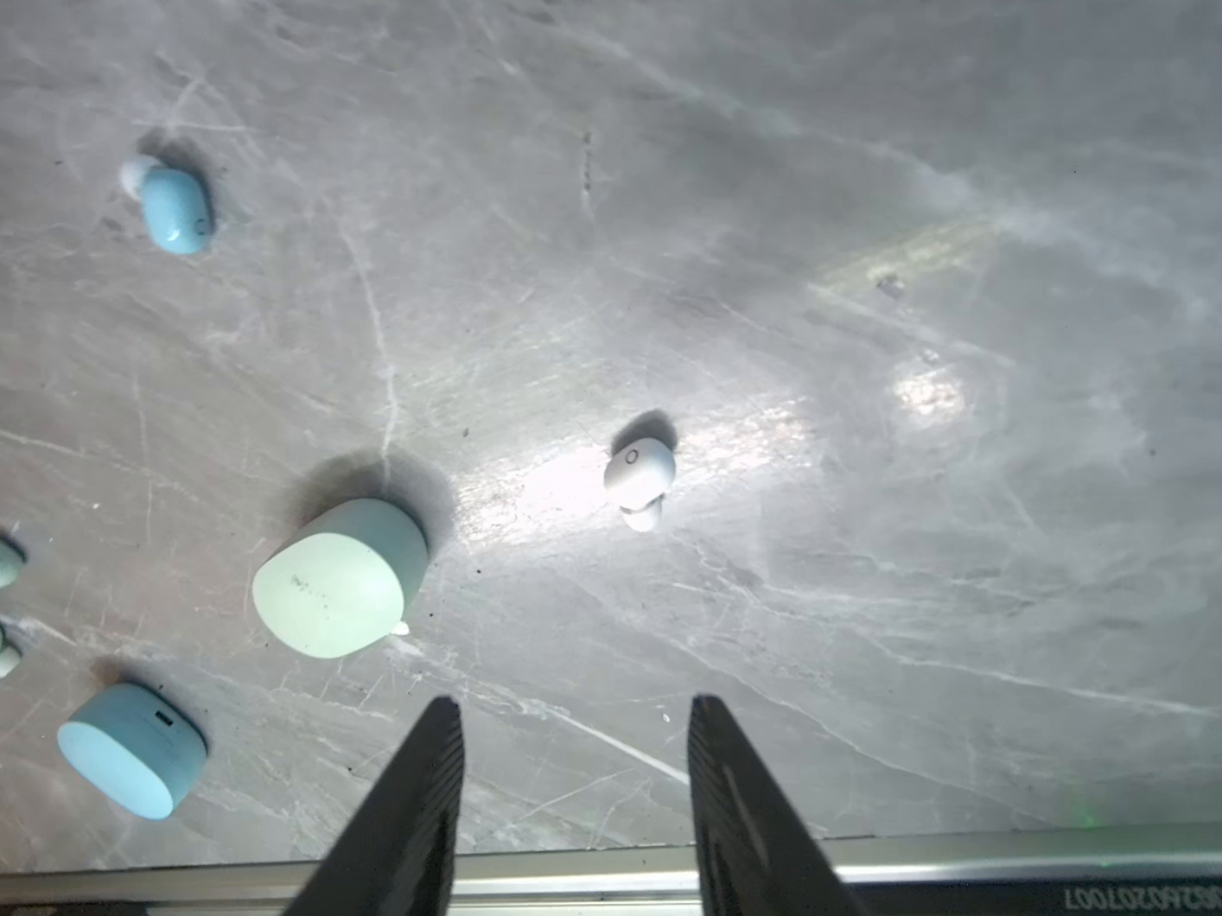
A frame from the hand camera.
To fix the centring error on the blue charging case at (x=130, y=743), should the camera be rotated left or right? left
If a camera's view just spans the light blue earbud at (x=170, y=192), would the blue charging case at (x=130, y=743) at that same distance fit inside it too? no
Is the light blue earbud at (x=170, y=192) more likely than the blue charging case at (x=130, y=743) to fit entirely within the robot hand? yes
